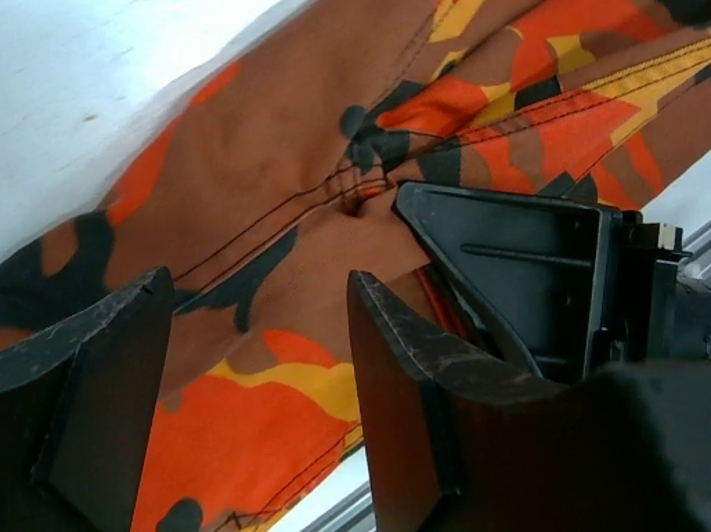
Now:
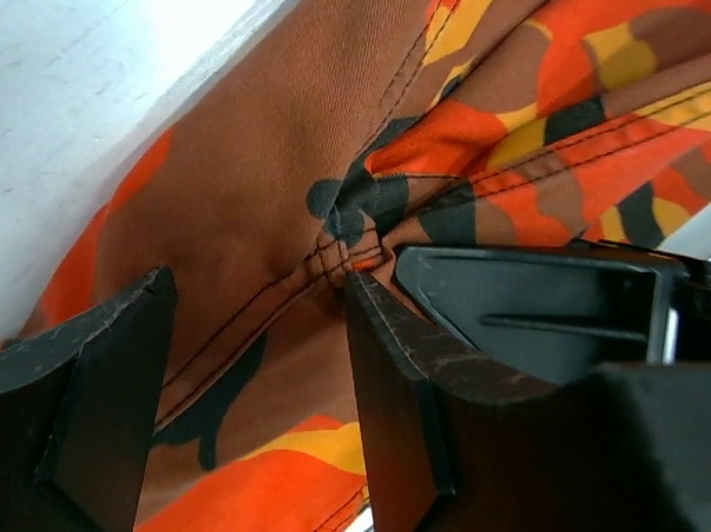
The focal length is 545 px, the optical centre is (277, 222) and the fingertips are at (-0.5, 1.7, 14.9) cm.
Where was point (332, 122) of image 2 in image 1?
[365, 60]
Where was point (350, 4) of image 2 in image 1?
out of view
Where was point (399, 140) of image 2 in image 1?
[406, 102]
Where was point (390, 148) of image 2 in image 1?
[399, 108]
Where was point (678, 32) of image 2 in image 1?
[610, 44]
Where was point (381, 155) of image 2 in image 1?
[391, 114]
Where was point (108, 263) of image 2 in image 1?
[175, 161]
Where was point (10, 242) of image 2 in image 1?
[109, 141]
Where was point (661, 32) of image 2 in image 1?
[599, 43]
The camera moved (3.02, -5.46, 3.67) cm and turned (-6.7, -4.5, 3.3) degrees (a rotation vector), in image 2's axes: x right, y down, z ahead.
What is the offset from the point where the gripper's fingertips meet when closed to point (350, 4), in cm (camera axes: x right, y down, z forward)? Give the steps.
Same point in image 1: out of view, so can't triangulate
Depth ≈ 13.0 cm
Right of the camera = (x - centre x) × depth / focal length = (350 - 277) × 13.0 / 545 = 1.7 cm
Down from the camera = (y - centre y) × depth / focal length = (4 - 222) × 13.0 / 545 = -5.2 cm
Offset = (right, down, depth) - fingertips = (1.7, -5.2, 13.0) - (-0.5, 1.7, 14.9) = (2.2, -6.9, -1.9) cm
Between the fingers? no
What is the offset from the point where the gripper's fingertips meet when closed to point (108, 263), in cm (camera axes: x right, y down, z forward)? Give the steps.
Same point in image 1: (175, 161)
Lens distortion: small
Corrected for the turn = (175, 161) rotated by (6.7, 4.5, -3.3) degrees = (212, 101)
Disparity in y = 101 - 263 = -162 px
Pixels from centre = 101 - 222 = -121 px
Depth = (focal length × move down - pixels from centre × move ahead) / disparity = (545 × (-5.46) - (-121) × 3.67) / (-162) = (-2975.7 - (-444.07)) / (-162) = -2531.63 / (-162) = 15.6 cm
Right of the camera = (x - centre x) × depth / focal length = (108 - 277) × 15.6 / 545 = -4.8 cm
Down from the camera = (y - centre y) × depth / focal length = (263 - 222) × 15.6 / 545 = 1.2 cm
Offset = (right, down, depth) - fingertips = (-4.8, 1.2, 15.6) - (-0.5, 1.7, 14.9) = (-4.3, -0.5, 0.7) cm
Between the fingers? maybe
